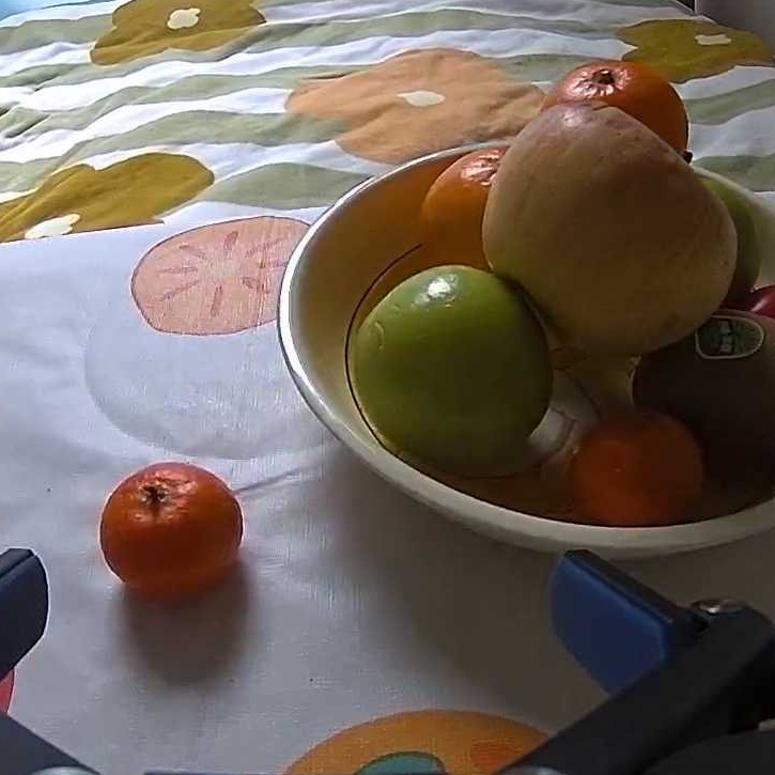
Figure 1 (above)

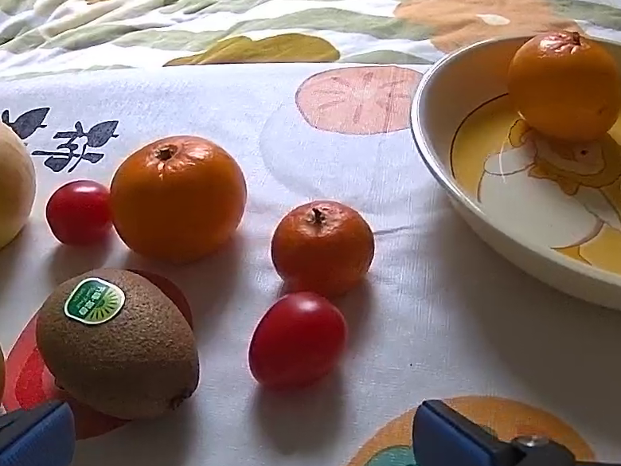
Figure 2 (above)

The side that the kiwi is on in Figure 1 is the right.
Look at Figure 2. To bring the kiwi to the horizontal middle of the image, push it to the right.
